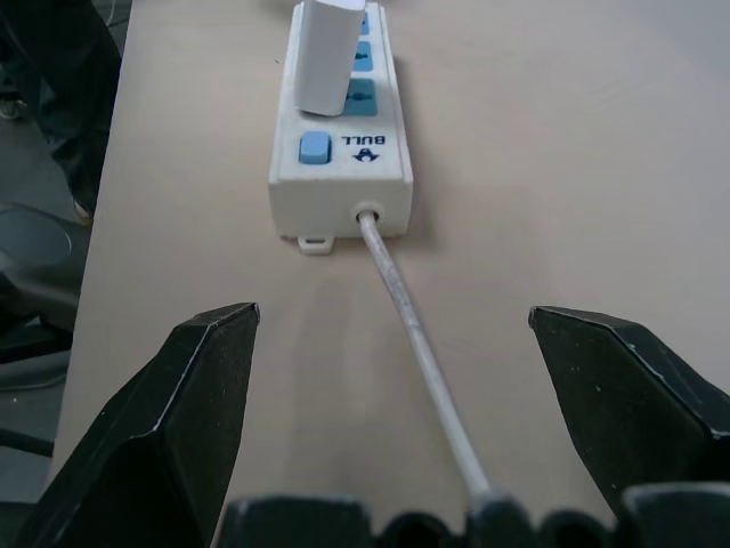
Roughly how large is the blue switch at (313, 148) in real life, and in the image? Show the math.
Actual span ≈ 1.2 cm
Edge pixels: (299, 148), (330, 148)
Span in pixels = 330 - 299 = 31 px
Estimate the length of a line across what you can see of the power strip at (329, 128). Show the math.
Actual span ≈ 5.4 cm
Edge pixels: (276, 128), (404, 128)
Span in pixels = 404 - 276 = 128 px
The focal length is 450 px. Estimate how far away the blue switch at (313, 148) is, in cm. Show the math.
Distance from the camera = focal length × actual span / span in pixels = 450 × 1.2 / 31 = 17.4 cm
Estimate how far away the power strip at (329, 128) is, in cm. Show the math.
Distance from the camera = focal length × actual span / span in pixels = 450 × 5.4 / 128 = 19.0 cm
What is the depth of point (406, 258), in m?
0.20
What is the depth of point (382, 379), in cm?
15.7
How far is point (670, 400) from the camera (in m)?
0.06
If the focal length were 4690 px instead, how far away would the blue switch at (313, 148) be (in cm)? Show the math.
Distance from the camera = focal length × actual span / span in pixels = 4690 × 1.2 / 31 = 181.5 cm
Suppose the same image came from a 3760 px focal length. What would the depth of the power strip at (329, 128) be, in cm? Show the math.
Distance from the camera = focal length × actual span / span in pixels = 3760 × 5.4 / 128 = 158.6 cm
